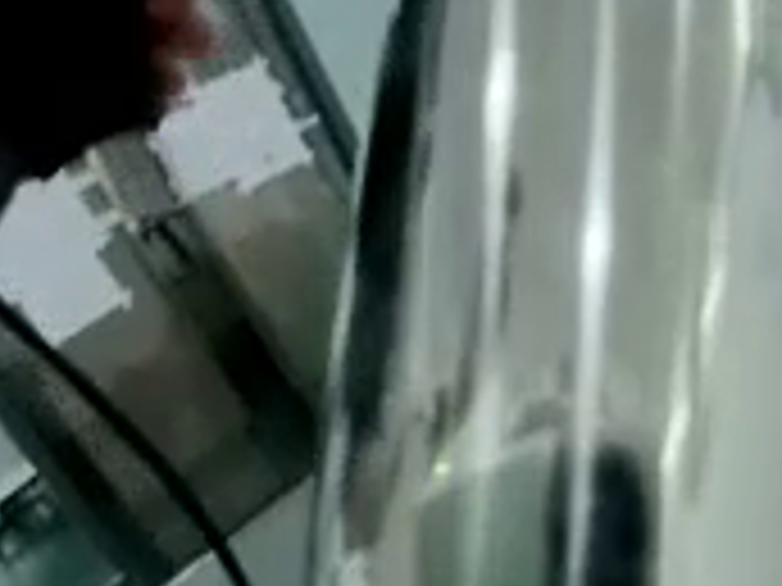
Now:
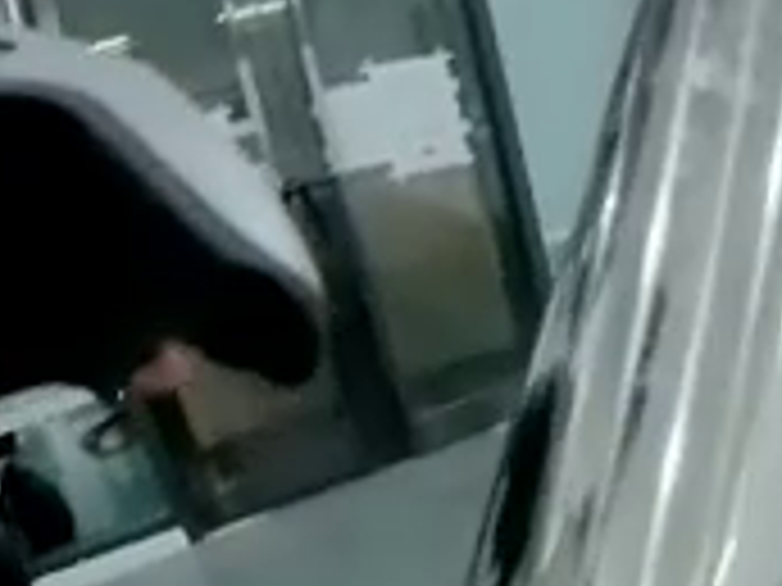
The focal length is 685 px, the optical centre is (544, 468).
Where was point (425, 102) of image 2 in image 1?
[254, 111]
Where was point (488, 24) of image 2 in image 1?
[293, 18]
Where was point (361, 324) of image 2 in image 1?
[248, 337]
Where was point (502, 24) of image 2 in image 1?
[306, 14]
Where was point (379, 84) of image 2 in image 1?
[206, 103]
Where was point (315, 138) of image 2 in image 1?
[158, 171]
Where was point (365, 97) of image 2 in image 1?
[197, 119]
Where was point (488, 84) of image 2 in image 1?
[307, 75]
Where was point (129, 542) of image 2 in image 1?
out of view
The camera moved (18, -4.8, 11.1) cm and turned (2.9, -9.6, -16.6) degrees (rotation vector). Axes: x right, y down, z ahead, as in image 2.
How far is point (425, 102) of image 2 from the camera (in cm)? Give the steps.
In image 1: (254, 111)
Lens distortion: too large to triangulate
Depth ≈ 257.8 cm
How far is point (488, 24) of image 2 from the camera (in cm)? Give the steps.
In image 1: (293, 18)
Lens distortion: too large to triangulate
Depth ≈ 254.2 cm
